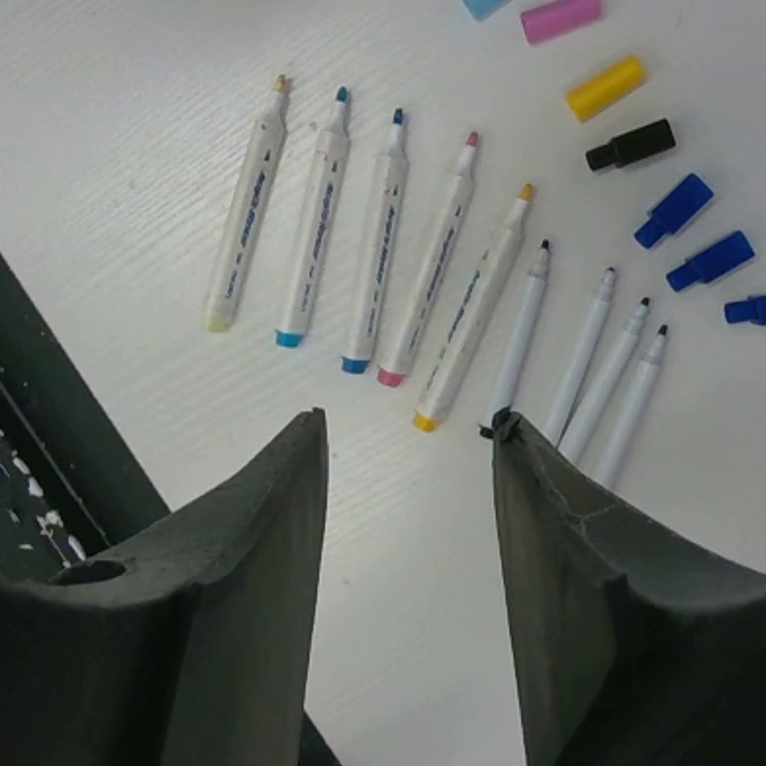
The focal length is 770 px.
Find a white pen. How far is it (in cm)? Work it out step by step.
Location: (334, 142)
Endpoints: (289, 348), (344, 89)
Apparent span = sqrt((344 - 289)^2 + (348 - 89)^2) = 265 px
Actual span: about 11.1 cm
Distance from the camera = focal length * actual span / apparent span = 770 * 11.1 / 265 = 32.3 cm
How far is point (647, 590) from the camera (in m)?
0.07
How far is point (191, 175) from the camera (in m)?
0.33
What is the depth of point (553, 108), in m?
0.31
